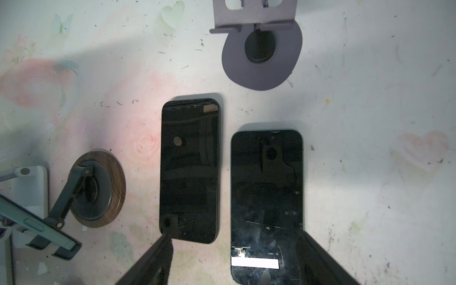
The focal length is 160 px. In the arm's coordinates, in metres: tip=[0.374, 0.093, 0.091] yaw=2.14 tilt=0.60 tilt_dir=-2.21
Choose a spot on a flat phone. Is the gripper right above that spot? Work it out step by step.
Flat phone: pixel (266, 187)
Going straight down, the gripper lands at: (247, 207)
Gap right in the image: about 0.019 m
Gap up in the image: about 0.020 m
Image right, in the arm's axes = (cos(yaw), sin(yaw)) = (cos(2.14), sin(2.14)) = (-0.539, 0.842)
Image up, in the arm's axes = (-sin(yaw), cos(yaw)) = (-0.842, -0.539)
Move = gap right * image right + gap up * image up = 0.019 * (-0.539, 0.842) + 0.020 * (-0.842, -0.539) = (-0.027, 0.005) m
Goal = tip + move = (0.374, 0.093) + (-0.027, 0.005) = (0.347, 0.098) m
Length of the move = sqrt((-0.027)^2 + 0.005^2) = 0.027 m
Lined up (within 0.02 m)? 0.027 >= 0.02, so no
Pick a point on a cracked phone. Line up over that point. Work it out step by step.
Cracked phone: pixel (189, 170)
Going straight down, the gripper lands at: (247, 207)
Gap right in the image: about -0.066 m
Gap up in the image: about 0.034 m
Image right, in the arm's axes = (cos(yaw), sin(yaw)) = (cos(2.14), sin(2.14)) = (-0.539, 0.842)
Image up, in the arm's axes = (-sin(yaw), cos(yaw)) = (-0.842, -0.539)
Move = gap right * image right + gap up * image up = -0.066 * (-0.539, 0.842) + 0.034 * (-0.842, -0.539) = (0.007, -0.074) m
Goal = tip + move = (0.374, 0.093) + (0.007, -0.074) = (0.381, 0.019) m
Length of the move = sqrt(0.007^2 + (-0.074)^2) = 0.074 m
Lined up to begin with (within 0.02 m)? 0.074 >= 0.02, so no
